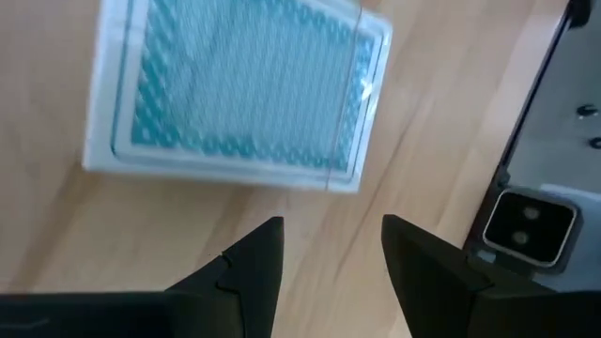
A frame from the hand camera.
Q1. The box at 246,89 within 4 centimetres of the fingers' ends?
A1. No

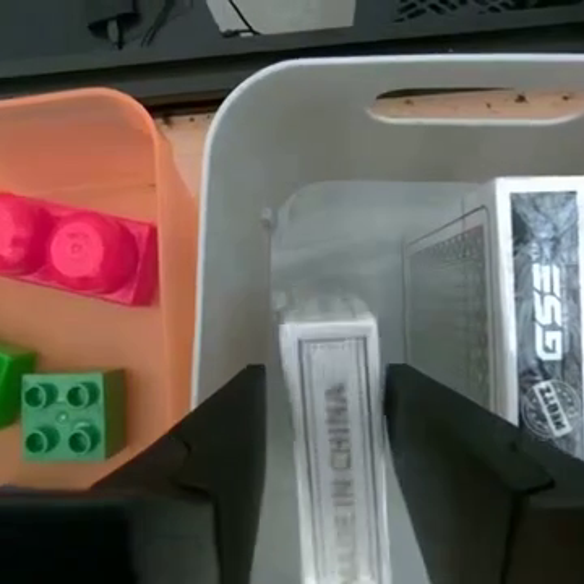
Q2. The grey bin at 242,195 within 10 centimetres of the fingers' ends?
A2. Yes

